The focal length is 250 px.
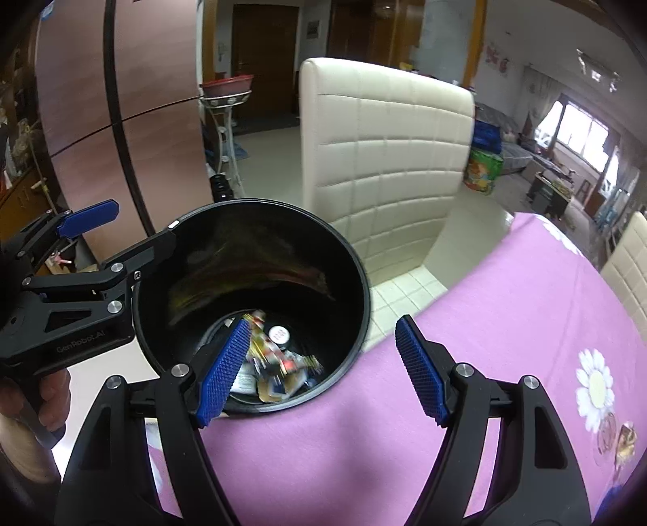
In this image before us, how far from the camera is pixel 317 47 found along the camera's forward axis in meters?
2.535

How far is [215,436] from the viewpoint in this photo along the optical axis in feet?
0.425

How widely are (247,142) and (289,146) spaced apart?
1.705 ft

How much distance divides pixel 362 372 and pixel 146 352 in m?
0.169

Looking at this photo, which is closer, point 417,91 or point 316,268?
point 316,268

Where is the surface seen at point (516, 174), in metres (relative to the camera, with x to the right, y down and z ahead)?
(3.013, -1.327, 2.848)

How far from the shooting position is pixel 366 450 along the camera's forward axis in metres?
0.133

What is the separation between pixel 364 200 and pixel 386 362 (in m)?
0.282

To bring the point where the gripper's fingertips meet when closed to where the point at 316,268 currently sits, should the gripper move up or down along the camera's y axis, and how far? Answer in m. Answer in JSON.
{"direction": "up", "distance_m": 0.027}

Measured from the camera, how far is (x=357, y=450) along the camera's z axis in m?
0.133

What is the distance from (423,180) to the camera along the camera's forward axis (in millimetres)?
448

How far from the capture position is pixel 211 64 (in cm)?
116.1

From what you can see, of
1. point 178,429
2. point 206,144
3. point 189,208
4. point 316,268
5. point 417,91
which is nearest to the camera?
point 178,429

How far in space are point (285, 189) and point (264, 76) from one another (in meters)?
2.555

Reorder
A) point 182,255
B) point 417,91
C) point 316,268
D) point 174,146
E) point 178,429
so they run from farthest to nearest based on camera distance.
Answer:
point 174,146
point 417,91
point 316,268
point 182,255
point 178,429

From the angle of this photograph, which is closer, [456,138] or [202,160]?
[456,138]

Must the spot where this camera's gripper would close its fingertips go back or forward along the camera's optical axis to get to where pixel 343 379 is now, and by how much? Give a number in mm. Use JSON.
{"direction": "forward", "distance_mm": 44}

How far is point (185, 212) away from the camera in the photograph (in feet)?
3.958

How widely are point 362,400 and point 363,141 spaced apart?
0.323 meters

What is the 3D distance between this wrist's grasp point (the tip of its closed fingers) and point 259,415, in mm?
87

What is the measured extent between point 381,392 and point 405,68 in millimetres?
2666

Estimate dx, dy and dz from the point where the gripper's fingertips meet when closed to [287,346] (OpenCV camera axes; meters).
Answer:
(-0.054, 0.093, 0.227)

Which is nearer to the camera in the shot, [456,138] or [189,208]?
[456,138]

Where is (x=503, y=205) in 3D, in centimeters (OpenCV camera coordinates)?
(188.4, -56.8, 206.1)

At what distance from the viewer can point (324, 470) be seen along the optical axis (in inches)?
4.77

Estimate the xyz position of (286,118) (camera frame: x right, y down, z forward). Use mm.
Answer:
(-544, -2115, 3272)

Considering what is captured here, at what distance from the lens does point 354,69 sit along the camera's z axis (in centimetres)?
26.6
